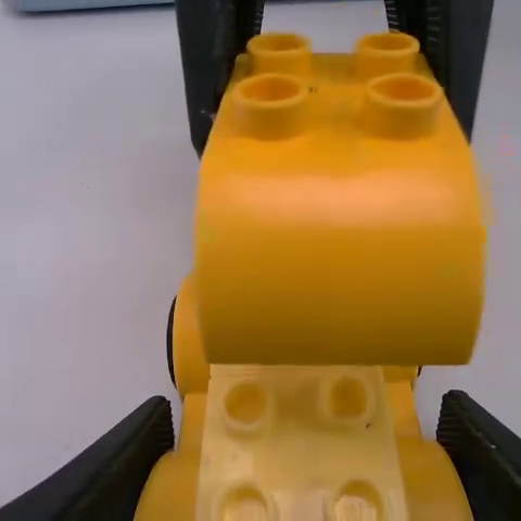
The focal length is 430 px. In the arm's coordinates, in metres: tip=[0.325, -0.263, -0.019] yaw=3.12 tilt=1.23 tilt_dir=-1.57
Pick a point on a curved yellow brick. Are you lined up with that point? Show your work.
Curved yellow brick: at (333, 250)
Where the gripper would land if lowered straight down: (306, 418)
Error right in the picture ≈ 0.008 m
Error up in the picture ≈ -0.007 m, after correcting for the viewing angle (in raw pixels, the point is above the landing spot)
Picture right, in the arm's axes = (cos(yaw), sin(yaw)) = (cos(3.12), sin(3.12)) = (-1.000, 0.022)
Picture up, in the arm's axes = (-sin(yaw), cos(yaw)) = (-0.022, -1.000)
Move = error right × picture right + error up × picture up = 0.008 × (-1.000, 0.022) + (-0.007) × (-0.022, -1.000) = (-0.008, 0.007) m
Target = tip + move = (0.325, -0.263) + (-0.008, 0.007) = (0.317, -0.256) m
Length of the move = √((-0.008)² + 0.007²) = 0.011 m
Lined up (within 0.02 m)? 0.011 < 0.02, so yes
